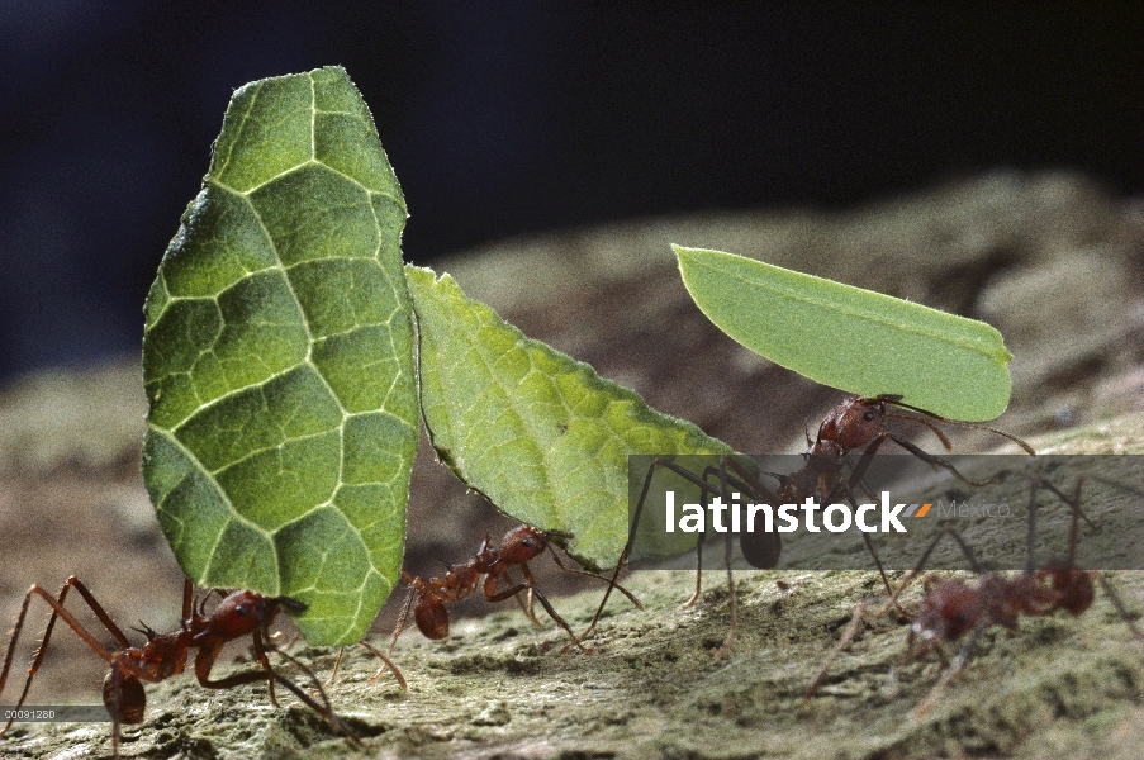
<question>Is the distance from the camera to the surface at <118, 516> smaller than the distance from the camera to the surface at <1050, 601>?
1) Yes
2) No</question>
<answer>2</answer>
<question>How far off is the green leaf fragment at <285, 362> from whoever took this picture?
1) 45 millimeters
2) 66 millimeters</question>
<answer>1</answer>
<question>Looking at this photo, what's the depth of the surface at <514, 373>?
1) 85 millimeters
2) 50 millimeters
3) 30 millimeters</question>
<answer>2</answer>
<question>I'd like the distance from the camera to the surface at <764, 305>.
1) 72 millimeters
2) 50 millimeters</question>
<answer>2</answer>
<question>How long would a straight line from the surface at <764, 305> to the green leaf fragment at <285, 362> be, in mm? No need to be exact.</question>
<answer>15 millimeters</answer>
